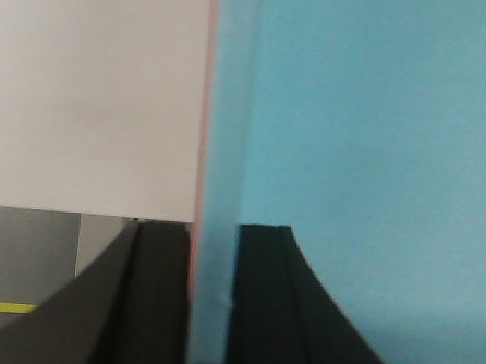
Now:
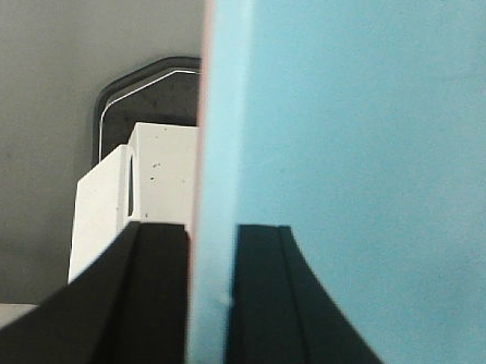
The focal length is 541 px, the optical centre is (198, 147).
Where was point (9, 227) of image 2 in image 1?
[15, 238]
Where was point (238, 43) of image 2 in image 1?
moved
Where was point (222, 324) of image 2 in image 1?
moved
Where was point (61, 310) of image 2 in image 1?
on the gripper
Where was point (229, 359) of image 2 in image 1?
on the gripper
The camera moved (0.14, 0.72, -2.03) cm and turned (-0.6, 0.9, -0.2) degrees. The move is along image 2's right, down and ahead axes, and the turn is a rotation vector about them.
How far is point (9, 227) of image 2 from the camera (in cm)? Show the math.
In image 1: (15, 238)
Lens distortion: small
Without the rotation = (15, 238) rotated by (0.6, -0.9, 0.2) degrees = (5, 232)
Shift in y = 232 - 227 = 5 px, too small to triangulate
Estimated depth ≈ 107.3 cm
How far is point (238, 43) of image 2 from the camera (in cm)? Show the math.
In image 1: it moved, so can't triangulate
Estimated depth ≈ 8.8 cm
